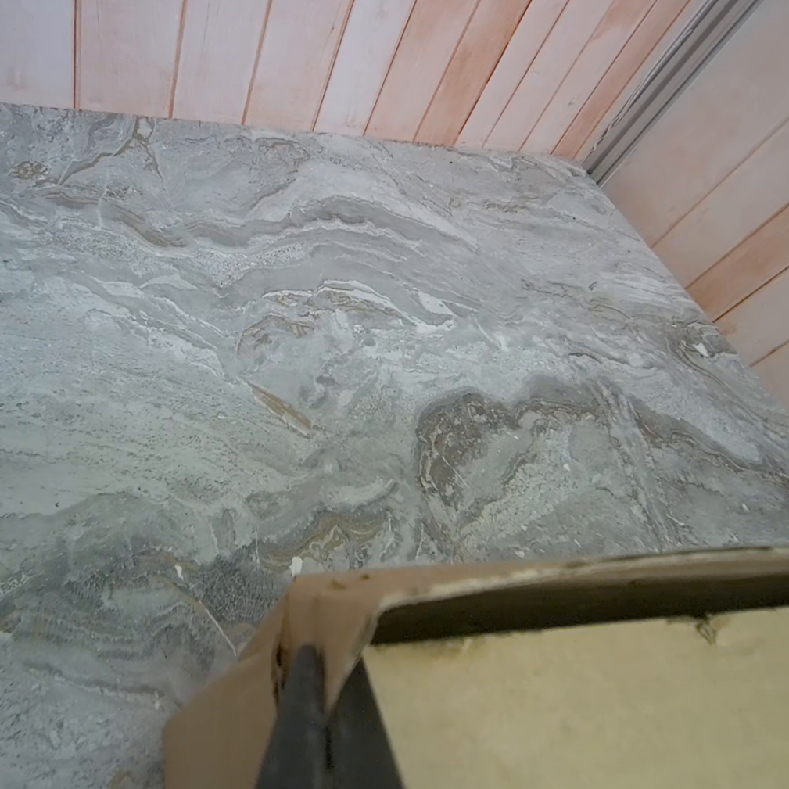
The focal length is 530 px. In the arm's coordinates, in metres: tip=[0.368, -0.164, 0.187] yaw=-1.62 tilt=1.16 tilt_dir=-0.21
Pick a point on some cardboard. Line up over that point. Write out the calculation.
Cardboard: at (333, 619)
Spot straight below the gripper: (320, 676)
Gap right in the image: about -0.003 m
Gap up in the image: about 0.005 m
Image right, in the arm's axes = (cos(yaw), sin(yaw)) = (cos(-1.62), sin(-1.62)) = (-0.049, -0.999)
Image up, in the arm's axes = (-sin(yaw), cos(yaw)) = (0.999, -0.049)
Move = gap right * image right + gap up * image up = -0.003 * (-0.049, -0.999) + 0.005 * (0.999, -0.049) = (0.005, 0.003) m
Goal = tip + move = (0.368, -0.164) + (0.005, 0.003) = (0.373, -0.161) m
Length of the move = sqrt(0.005^2 + 0.003^2) = 0.006 m
Lined up before moving (within 0.02 m)? 0.006 < 0.02, so yes
